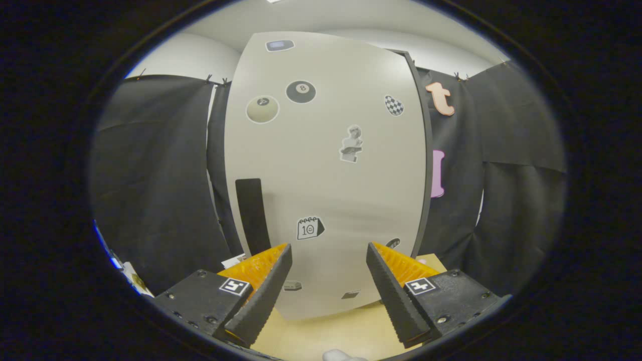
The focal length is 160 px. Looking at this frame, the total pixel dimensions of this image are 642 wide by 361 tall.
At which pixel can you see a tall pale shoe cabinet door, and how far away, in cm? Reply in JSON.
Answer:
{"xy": [321, 170], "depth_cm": 21.7}

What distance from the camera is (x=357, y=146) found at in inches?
9.02

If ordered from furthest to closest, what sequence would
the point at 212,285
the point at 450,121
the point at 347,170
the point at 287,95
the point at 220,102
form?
the point at 220,102 > the point at 450,121 > the point at 347,170 > the point at 287,95 > the point at 212,285

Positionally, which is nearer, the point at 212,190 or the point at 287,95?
the point at 287,95

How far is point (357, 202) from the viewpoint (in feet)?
0.809

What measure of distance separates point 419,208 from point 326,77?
33.0cm

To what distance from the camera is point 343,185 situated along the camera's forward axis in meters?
0.233

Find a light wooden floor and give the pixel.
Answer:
(321, 333)

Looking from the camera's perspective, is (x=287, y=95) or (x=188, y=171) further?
(x=188, y=171)

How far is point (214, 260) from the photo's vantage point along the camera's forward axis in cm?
84.5

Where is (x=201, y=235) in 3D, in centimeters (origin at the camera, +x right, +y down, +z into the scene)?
(-81.7, 36.3, 80.5)

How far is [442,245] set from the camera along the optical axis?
0.865 meters

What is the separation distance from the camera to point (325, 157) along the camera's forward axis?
21.6 centimetres

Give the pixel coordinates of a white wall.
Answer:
(190, 60)

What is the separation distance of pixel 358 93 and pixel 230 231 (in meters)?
1.164

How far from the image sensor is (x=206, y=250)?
2.671 feet

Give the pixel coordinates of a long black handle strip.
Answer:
(252, 214)

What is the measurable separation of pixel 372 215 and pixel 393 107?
0.222m

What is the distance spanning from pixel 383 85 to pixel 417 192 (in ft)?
0.802

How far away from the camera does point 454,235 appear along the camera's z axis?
832 mm

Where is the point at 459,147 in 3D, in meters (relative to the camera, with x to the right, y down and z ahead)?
(0.807, -0.273, 0.719)
